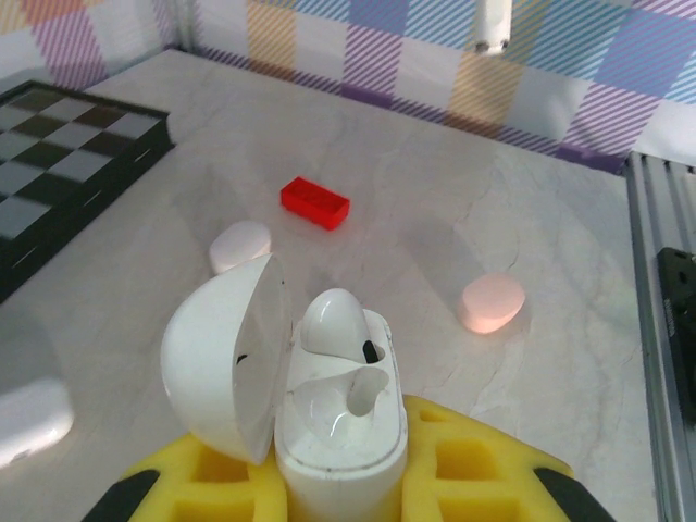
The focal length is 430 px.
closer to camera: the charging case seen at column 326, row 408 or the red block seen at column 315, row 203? The charging case.
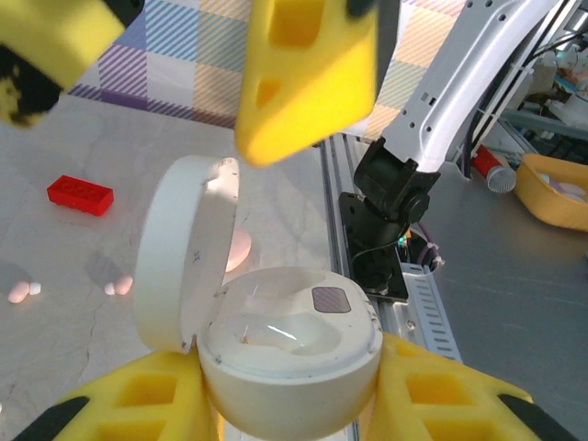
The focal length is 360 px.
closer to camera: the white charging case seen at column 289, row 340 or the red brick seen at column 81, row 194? The white charging case.
